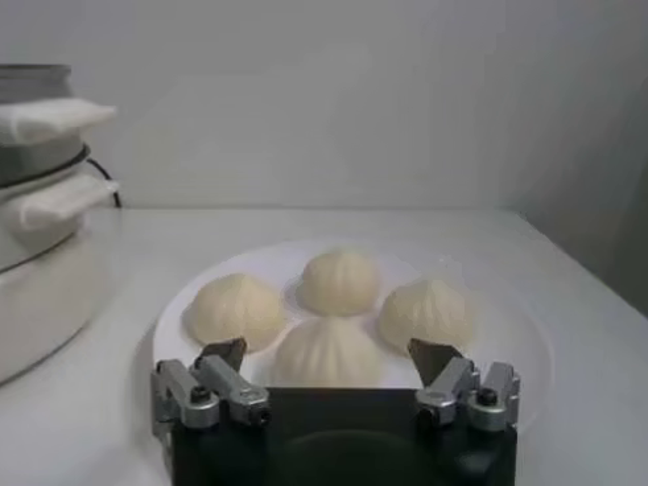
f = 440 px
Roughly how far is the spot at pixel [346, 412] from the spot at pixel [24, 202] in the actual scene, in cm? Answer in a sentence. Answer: Going straight from the spot at pixel [346, 412] to the spot at pixel [24, 202] covers 25.8cm.
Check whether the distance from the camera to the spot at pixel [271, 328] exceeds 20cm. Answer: yes
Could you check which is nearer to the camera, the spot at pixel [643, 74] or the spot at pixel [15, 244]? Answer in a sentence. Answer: Of the spot at pixel [643, 74] and the spot at pixel [15, 244], the one in front from the camera's view is the spot at pixel [15, 244].
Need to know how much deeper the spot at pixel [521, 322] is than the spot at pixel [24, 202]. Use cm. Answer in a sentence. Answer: Behind the spot at pixel [24, 202], at a greater camera distance, sits the spot at pixel [521, 322], by 8.8cm.
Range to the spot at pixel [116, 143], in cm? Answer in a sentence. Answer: The spot at pixel [116, 143] lies at roughly 63.0cm from the camera.
